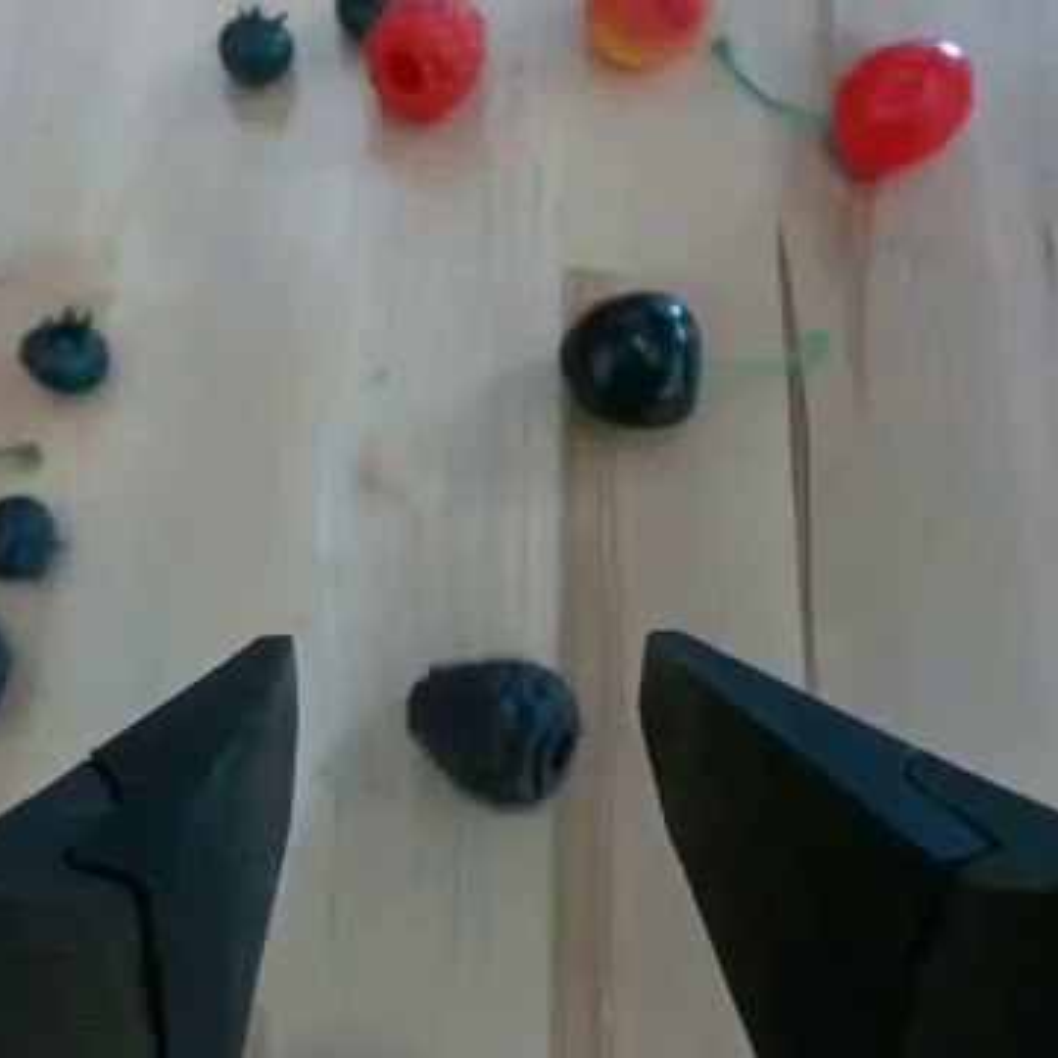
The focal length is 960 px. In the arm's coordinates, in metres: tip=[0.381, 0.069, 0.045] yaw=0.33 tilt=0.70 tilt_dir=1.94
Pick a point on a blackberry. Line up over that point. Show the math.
Blackberry: pixel (495, 730)
Spot straight below the gripper: (477, 731)
Offset right in the picture ≈ 0.002 m
Offset up in the picture ≈ 0.000 m
Picture right, in the arm's axes = (cos(yaw), sin(yaw)) = (cos(0.33), sin(0.33)) = (0.946, 0.324)
Picture up, in the arm's axes = (-sin(yaw), cos(yaw)) = (-0.324, 0.946)
Move = offset right · picture right + offset up · picture up = 0.002 · (0.946, 0.324) + 0.000 · (-0.324, 0.946) = (0.002, 0.001) m
Target = tip + move = (0.381, 0.069) + (0.002, 0.001) = (0.383, 0.070) m
Length of the move = √(0.002² + 0.001²) = 0.002 m
Lined up to begin with (within 0.02 m)? 0.002 < 0.02, so yes
